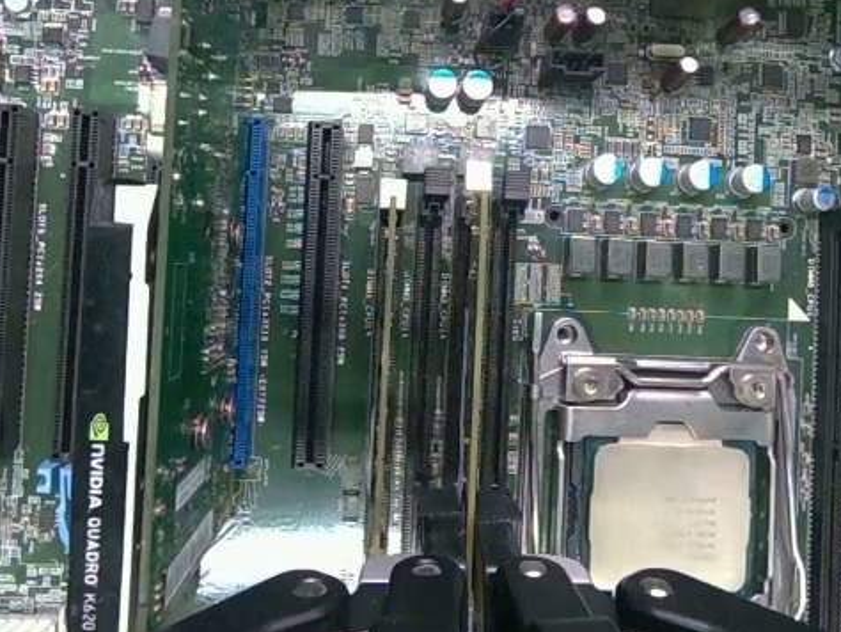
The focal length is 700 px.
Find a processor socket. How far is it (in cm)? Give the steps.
Location: (673, 499)
Endpoints: (521, 454), (796, 470)
Span in pixels = √((796 − 521)² + (470 − 454)²) = 275 px
Physical span ≈ 7.6 cm
Distance from the camera = focal length × physical span / span in pixels = 700 × 7.6 / 275 = 19.3 cm
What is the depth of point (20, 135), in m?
0.181
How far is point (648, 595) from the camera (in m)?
0.103
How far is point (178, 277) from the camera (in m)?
0.127
